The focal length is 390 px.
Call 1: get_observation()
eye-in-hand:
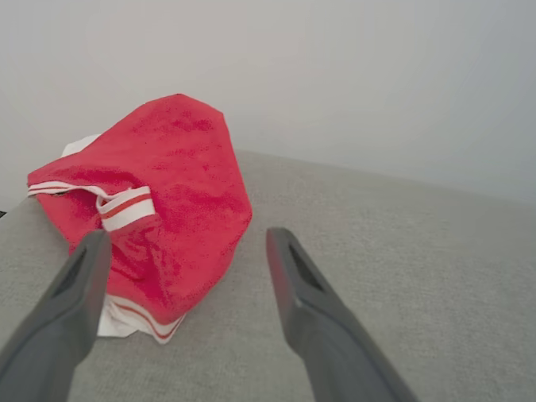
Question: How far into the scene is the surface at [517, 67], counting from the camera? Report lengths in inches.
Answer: around 25.2 in

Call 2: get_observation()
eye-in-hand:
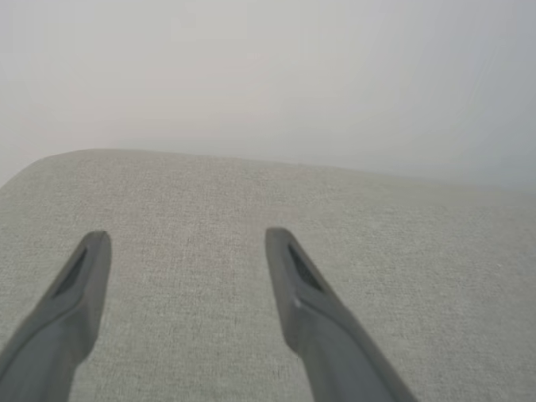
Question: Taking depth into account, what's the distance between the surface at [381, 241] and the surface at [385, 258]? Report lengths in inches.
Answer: around 0.9 in

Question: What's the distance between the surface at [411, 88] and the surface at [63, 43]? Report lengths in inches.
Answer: around 21.4 in

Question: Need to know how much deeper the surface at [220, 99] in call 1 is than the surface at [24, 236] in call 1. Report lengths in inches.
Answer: around 14.5 in

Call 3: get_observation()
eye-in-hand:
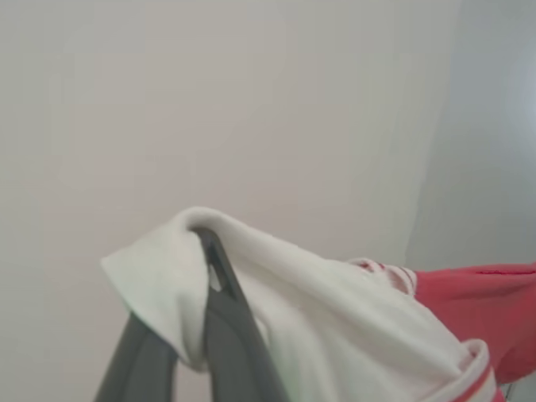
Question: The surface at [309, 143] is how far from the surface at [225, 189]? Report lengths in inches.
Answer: around 4.7 in

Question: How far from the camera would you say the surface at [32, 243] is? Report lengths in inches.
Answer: around 10.8 in

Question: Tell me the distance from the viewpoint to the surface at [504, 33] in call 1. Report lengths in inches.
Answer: around 24.5 in

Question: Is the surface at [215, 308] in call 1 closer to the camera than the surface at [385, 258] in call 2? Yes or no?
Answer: yes

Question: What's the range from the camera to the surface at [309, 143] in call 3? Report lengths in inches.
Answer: around 17.6 in

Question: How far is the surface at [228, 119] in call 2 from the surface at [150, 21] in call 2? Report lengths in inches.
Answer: around 7.5 in

